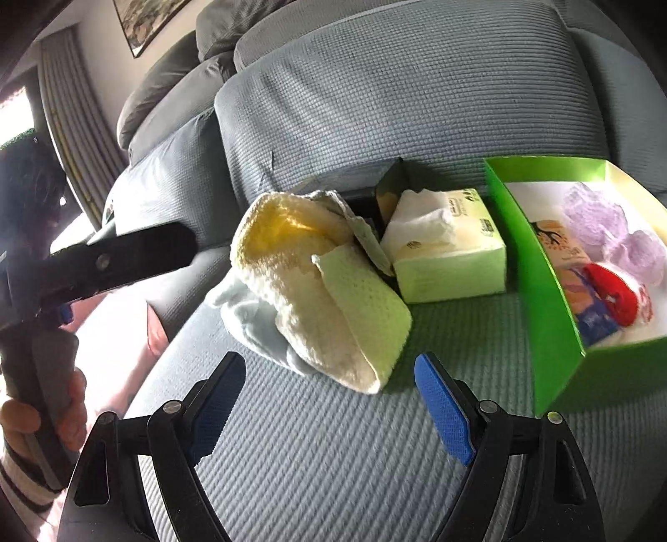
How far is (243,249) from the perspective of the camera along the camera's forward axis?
150mm

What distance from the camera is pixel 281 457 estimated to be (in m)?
0.145

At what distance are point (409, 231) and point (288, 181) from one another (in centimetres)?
26.0

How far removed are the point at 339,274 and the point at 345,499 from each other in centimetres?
14.1

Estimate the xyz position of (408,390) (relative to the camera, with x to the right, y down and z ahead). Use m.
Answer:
(0.052, 0.071, 0.156)

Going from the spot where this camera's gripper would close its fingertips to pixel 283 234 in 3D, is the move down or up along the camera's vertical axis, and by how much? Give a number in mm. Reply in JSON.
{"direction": "up", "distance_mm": 70}

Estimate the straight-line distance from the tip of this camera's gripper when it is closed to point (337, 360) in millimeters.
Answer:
28

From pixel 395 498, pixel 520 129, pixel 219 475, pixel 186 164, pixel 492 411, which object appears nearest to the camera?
pixel 492 411

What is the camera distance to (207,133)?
42.8 cm

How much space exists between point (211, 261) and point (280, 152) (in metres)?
0.255

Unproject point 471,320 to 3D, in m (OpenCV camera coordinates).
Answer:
(0.108, 0.028, 0.176)

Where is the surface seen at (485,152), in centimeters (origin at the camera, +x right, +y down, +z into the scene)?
(18.8, -16.0, 24.1)

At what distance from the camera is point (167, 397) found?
0.752 feet

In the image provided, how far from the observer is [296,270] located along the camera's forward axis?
0.488ft

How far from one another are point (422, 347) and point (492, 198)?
0.194m

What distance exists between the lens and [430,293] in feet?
0.655

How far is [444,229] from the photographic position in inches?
7.38

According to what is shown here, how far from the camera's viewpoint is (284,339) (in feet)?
0.533

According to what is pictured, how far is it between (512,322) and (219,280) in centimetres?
45.2

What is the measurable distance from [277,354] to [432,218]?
0.162 m

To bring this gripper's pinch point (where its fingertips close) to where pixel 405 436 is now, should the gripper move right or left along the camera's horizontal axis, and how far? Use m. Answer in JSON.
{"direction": "right", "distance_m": 0.044}

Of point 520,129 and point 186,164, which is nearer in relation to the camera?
point 520,129

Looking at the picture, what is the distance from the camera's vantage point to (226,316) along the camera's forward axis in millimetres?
177

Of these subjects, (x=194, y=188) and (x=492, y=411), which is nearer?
(x=492, y=411)

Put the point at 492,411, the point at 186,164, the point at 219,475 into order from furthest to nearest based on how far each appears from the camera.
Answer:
the point at 186,164, the point at 219,475, the point at 492,411

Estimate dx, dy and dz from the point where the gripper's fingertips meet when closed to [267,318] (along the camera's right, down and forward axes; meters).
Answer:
(-0.041, -0.015, 0.027)

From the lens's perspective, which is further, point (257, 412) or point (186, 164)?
point (186, 164)
